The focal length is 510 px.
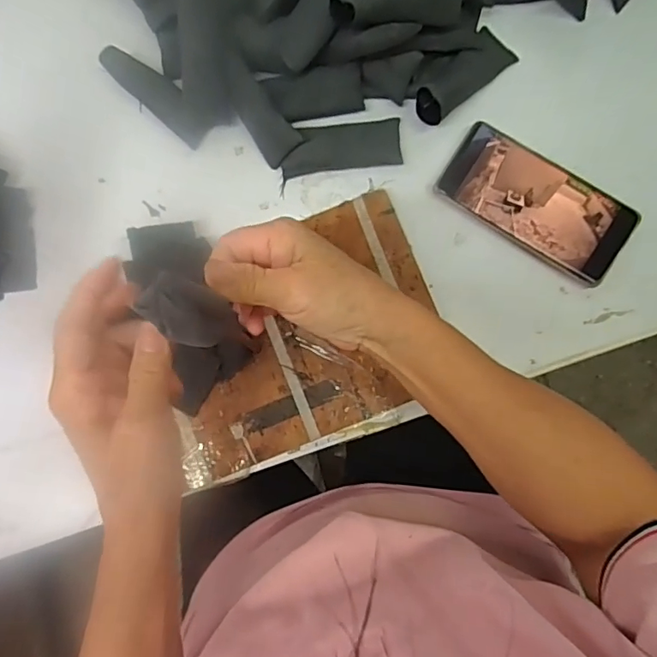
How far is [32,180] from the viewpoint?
0.449 metres

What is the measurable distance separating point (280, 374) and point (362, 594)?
187mm

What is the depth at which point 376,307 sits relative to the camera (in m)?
0.284

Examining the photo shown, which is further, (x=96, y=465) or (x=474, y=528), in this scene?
(x=474, y=528)

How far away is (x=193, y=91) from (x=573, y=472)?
41.6 cm

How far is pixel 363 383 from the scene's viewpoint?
0.429 meters

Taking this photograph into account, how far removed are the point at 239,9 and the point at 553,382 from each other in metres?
1.044

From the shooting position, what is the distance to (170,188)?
1.528ft

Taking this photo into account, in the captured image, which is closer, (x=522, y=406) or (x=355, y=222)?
(x=522, y=406)

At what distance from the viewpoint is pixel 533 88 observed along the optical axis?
475mm

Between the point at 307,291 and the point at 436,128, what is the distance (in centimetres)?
26.3

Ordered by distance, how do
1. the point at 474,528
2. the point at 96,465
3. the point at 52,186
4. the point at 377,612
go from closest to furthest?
the point at 96,465
the point at 377,612
the point at 474,528
the point at 52,186

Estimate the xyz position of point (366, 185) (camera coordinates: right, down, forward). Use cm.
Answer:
(3.2, -12.3, 45.5)

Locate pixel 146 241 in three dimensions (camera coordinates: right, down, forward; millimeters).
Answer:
(-153, -72, 431)

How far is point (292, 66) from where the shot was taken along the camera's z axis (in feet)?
1.398

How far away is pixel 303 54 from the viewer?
1.377 feet

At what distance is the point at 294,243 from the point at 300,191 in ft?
0.628

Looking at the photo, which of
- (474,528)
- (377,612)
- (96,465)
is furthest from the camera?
(474,528)

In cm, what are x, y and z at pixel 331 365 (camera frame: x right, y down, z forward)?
(0.2, 3.2, 43.1)

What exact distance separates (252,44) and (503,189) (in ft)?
0.796

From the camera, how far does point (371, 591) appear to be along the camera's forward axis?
0.297 metres

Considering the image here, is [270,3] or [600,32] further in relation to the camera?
[600,32]

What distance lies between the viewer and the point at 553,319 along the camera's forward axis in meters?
0.453
